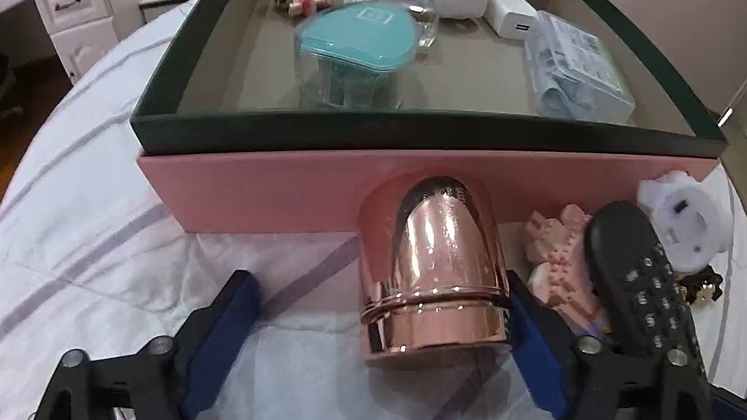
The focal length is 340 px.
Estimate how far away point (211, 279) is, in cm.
11.0
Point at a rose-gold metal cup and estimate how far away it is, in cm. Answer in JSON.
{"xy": [434, 274], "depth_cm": 8.6}
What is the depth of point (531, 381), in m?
0.074
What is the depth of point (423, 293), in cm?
8.4
